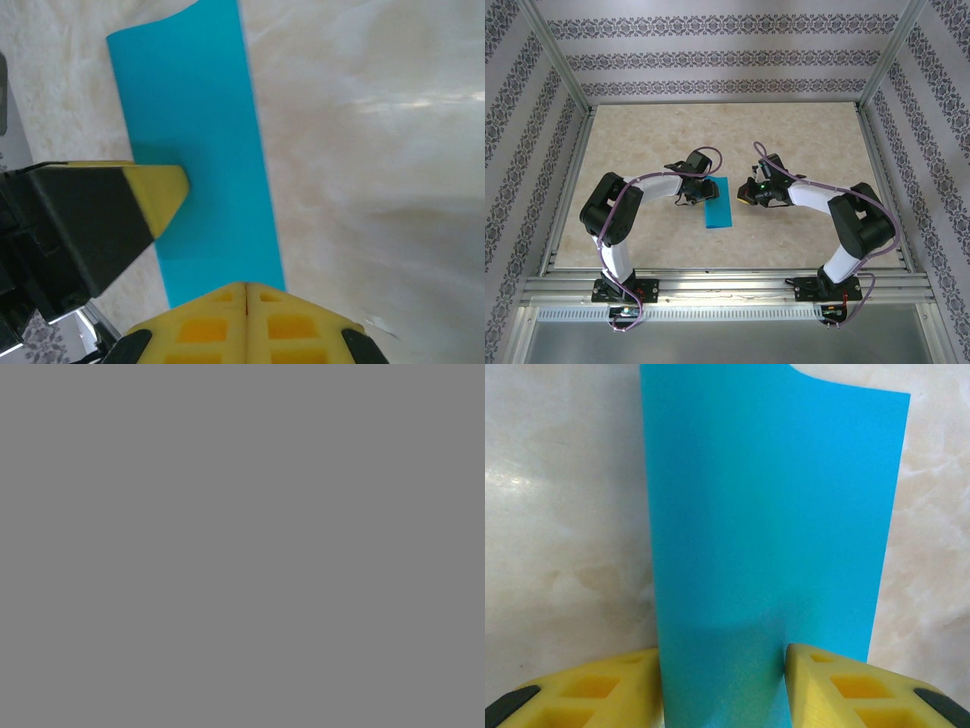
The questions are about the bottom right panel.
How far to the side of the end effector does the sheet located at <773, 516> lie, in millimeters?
13 millimeters to the right

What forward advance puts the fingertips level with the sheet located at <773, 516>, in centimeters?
0.8 centimeters

